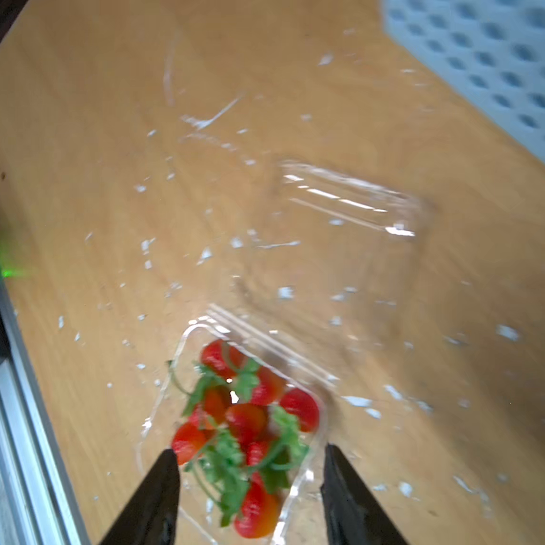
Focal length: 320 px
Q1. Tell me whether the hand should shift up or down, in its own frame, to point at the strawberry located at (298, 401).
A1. Down

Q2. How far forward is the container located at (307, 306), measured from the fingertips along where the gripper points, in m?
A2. 0.112 metres

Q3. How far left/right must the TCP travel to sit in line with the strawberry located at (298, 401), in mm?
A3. 34 millimetres right

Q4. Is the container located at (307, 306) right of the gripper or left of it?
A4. Right

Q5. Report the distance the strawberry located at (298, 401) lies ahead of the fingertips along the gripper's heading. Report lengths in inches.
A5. 3.1 inches

